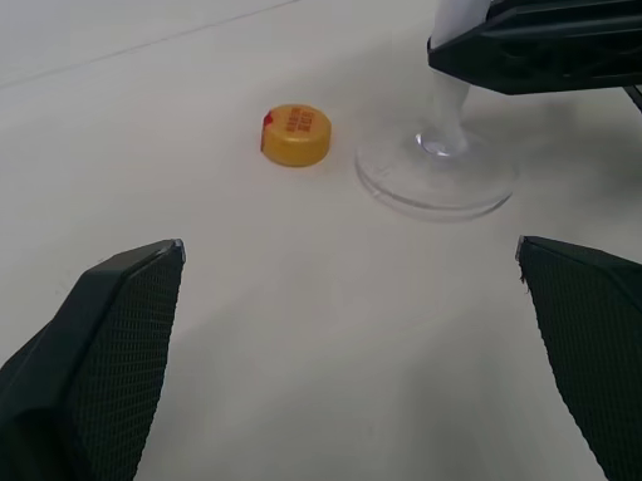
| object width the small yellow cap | 3 cm |
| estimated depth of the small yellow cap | 20 cm |
